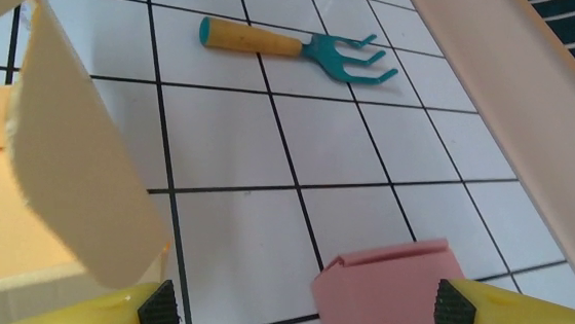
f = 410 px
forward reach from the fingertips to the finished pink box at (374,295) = 12.0 cm
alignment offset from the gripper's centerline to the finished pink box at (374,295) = right 4.5 cm; down 11.9 cm
